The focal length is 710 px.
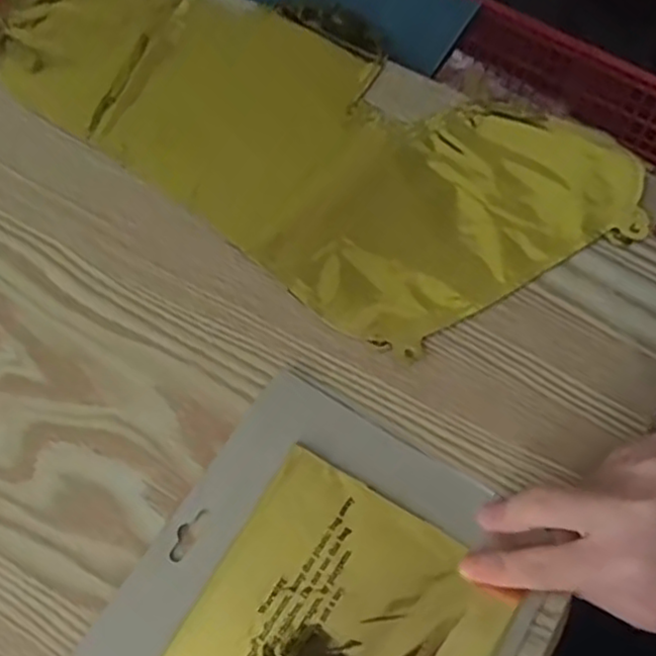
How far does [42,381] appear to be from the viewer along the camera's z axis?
367mm

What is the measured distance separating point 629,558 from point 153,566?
206 mm

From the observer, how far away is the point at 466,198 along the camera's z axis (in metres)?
0.434

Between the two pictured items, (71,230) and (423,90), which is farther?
(423,90)

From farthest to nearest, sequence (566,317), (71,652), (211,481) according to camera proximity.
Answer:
(566,317)
(211,481)
(71,652)

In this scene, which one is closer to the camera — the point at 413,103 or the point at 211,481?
the point at 211,481

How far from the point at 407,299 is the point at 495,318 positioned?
0.160 ft

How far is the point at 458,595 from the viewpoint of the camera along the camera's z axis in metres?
0.322

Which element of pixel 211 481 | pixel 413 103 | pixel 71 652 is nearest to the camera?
pixel 71 652

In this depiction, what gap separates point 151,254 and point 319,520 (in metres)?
0.183

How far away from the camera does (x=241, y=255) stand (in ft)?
1.335

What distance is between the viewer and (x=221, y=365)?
0.376 metres

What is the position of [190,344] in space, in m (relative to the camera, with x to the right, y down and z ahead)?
(-0.074, 0.009, 0.382)

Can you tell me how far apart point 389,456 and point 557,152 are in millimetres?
225

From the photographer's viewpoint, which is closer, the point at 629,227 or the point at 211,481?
the point at 211,481

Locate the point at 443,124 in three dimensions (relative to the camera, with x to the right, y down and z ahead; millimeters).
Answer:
(70, -124, 454)

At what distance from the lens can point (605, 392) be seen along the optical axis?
376 mm

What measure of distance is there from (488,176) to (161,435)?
0.245 m

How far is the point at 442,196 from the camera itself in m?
0.437

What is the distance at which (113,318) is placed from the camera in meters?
0.387

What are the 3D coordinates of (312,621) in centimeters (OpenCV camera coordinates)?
(-0.7, 13.1, 30.9)

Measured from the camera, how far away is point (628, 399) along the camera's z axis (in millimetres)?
373

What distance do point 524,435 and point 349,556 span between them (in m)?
0.111
